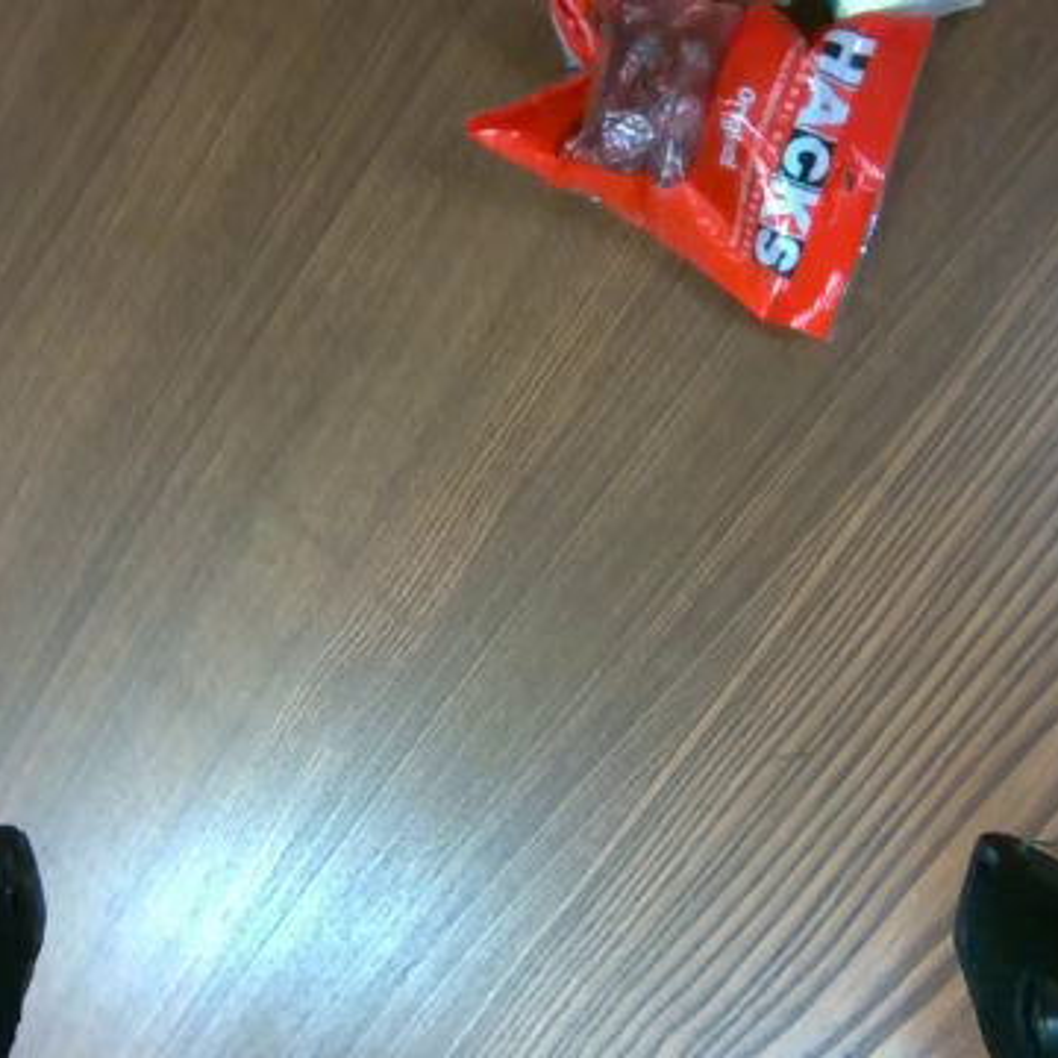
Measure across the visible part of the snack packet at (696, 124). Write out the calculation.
Physical span ≈ 12.7 cm
Opposite edges: (560, 83), (886, 181)
Apparent span = sqrt((886 - 560)^2 + (181 - 83)^2) = 340 px
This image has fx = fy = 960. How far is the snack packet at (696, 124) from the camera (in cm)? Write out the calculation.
Depth = focal length * physical span / apparent span = 960 * 12.7 / 340 = 35.9 cm
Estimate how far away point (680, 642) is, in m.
0.40
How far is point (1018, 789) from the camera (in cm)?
37.2
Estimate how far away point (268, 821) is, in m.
0.46
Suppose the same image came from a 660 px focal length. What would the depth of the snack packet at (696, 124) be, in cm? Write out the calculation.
Depth = focal length * physical span / apparent span = 660 * 12.7 / 340 = 24.7 cm
